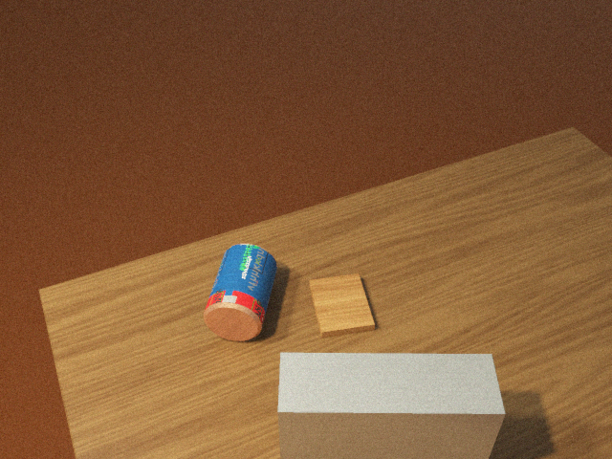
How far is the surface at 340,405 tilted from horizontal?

0 degrees

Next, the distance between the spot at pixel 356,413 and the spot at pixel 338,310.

25.0 centimeters

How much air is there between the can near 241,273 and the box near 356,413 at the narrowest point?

10.9 centimeters

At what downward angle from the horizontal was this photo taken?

44 degrees

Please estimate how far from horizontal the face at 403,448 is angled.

90 degrees

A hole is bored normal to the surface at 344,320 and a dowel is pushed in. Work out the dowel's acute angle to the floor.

90 degrees

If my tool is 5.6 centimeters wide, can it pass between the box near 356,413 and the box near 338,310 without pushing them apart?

Yes

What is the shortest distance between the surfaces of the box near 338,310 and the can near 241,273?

4.7 centimeters

